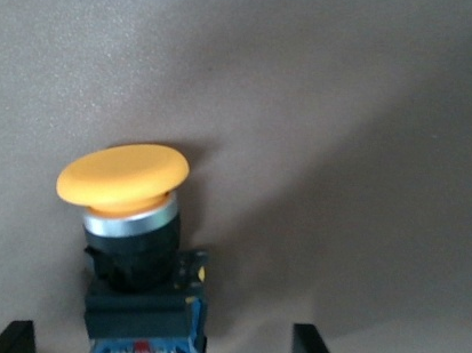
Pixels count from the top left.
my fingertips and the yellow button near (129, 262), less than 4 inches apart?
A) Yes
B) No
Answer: A
